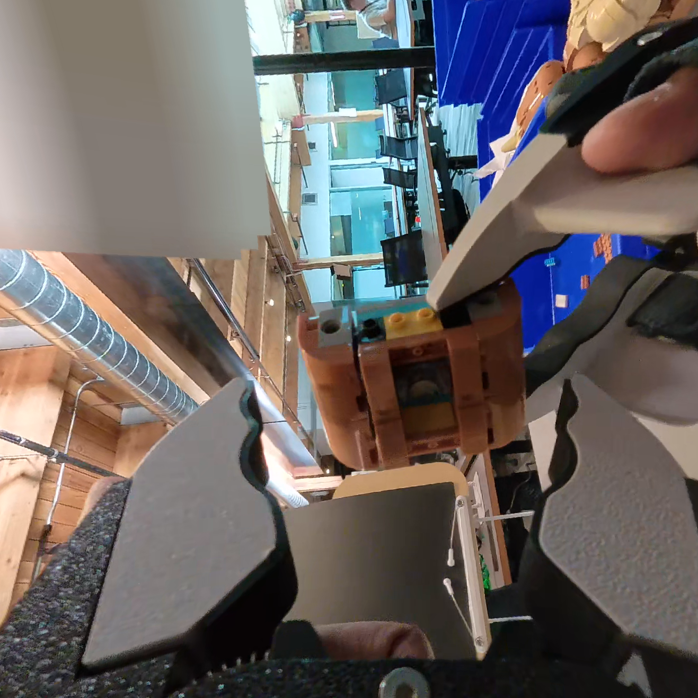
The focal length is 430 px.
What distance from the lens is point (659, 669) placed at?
45 mm

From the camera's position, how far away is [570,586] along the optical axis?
57 mm

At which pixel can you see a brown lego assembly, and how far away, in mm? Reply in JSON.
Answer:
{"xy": [412, 380], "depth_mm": 125}

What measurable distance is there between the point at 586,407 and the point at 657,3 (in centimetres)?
38.2

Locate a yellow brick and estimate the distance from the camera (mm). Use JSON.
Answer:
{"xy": [409, 323], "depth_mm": 122}

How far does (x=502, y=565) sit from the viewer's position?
1.545 m

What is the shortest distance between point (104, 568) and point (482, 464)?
191.2 centimetres

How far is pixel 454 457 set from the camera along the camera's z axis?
219.7cm

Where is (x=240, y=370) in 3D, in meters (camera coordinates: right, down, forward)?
(-0.989, 0.259, 4.268)

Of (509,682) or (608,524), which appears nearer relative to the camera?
(509,682)

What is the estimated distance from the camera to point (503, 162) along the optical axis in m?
0.635

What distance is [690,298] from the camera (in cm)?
13.1

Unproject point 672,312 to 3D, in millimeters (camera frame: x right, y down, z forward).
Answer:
(110, -12, 133)

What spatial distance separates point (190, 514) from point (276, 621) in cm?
2.5

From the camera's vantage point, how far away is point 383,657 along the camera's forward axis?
101 millimetres

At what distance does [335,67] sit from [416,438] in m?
1.593

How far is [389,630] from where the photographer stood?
109mm
